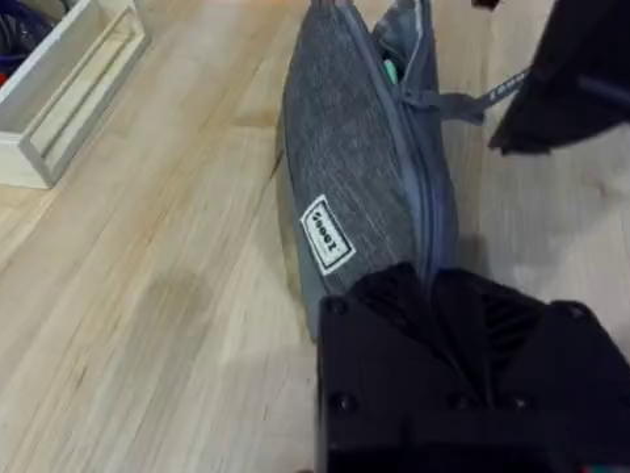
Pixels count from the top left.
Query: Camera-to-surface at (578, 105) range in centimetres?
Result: 13.0 cm
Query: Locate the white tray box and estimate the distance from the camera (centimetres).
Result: (26, 105), 33.3 cm
